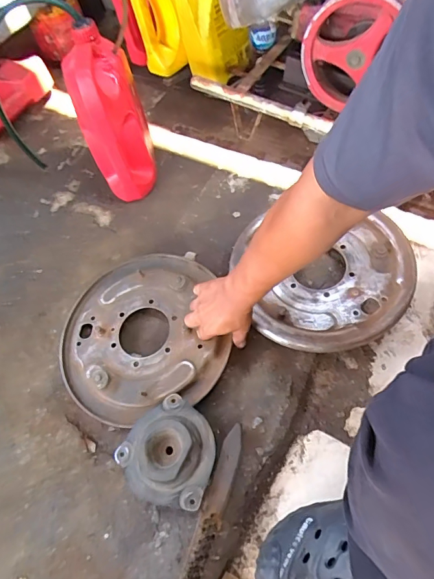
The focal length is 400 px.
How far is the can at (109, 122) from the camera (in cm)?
80.6
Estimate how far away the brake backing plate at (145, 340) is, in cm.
68.4
